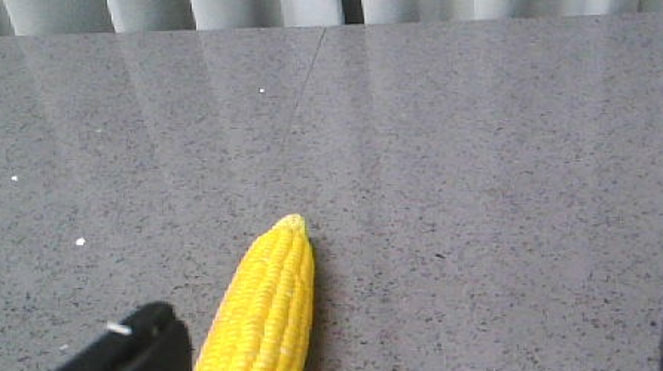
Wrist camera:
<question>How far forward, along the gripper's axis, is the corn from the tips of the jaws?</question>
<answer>Looking down the gripper's axis, the fingertips are behind the corn by 164 mm.</answer>
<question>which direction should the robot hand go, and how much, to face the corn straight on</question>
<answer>To line the gripper up with the corn, it should move 76 mm to the left and 127 mm down.</answer>
